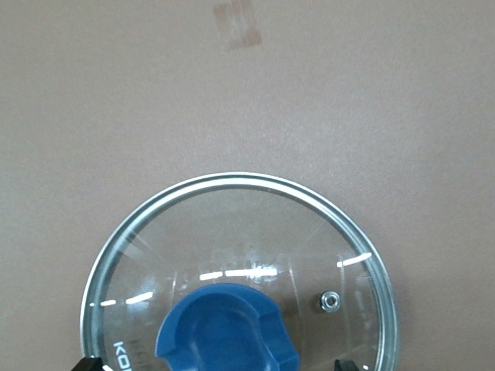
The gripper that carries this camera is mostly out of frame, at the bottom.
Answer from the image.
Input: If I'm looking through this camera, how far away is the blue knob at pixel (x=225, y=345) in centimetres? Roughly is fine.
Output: 16cm
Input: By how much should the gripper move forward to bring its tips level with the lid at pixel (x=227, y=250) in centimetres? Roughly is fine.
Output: 6cm
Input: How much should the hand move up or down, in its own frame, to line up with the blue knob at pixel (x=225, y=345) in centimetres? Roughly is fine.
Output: up 1cm
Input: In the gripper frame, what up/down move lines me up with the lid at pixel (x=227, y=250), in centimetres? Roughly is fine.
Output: up 4cm
